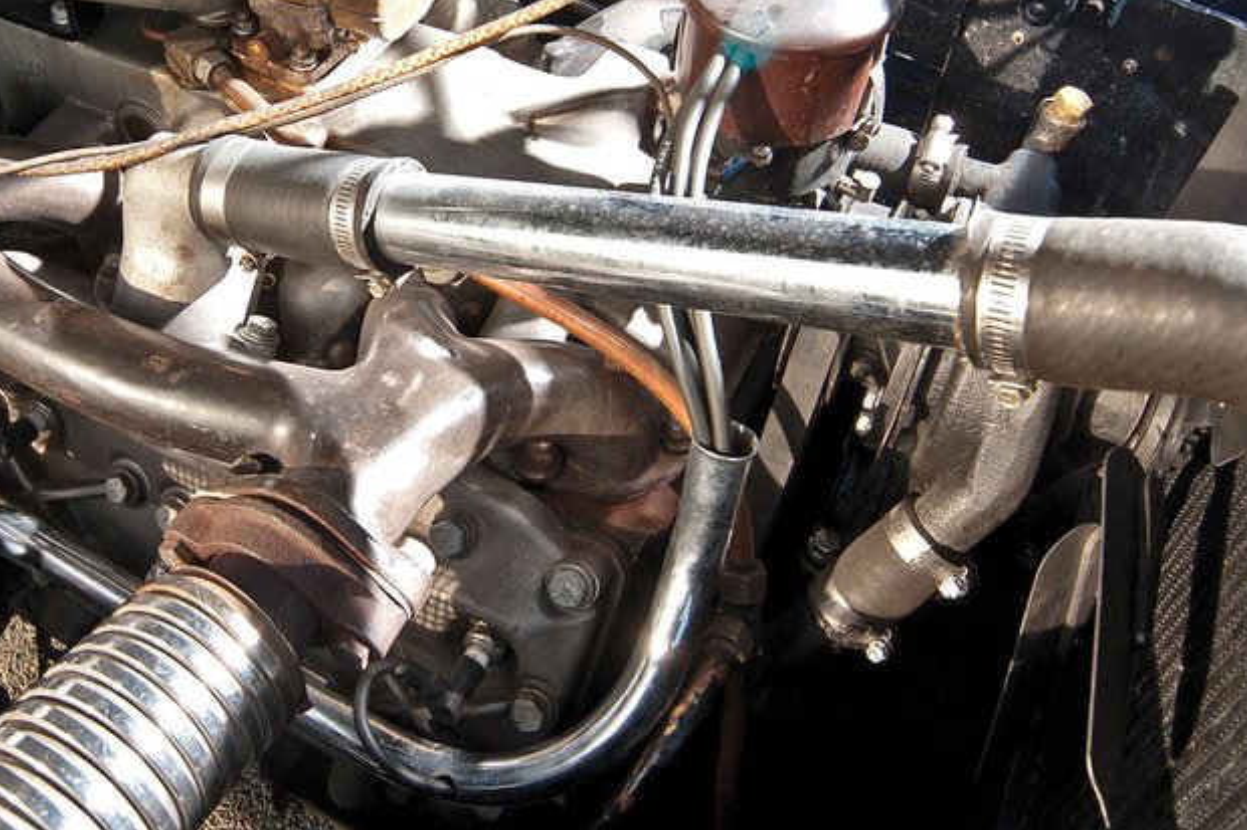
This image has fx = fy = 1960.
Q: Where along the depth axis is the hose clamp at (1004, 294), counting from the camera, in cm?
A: roughly 80.6 centimetres
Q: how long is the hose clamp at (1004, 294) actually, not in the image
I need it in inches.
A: roughly 2.7 inches
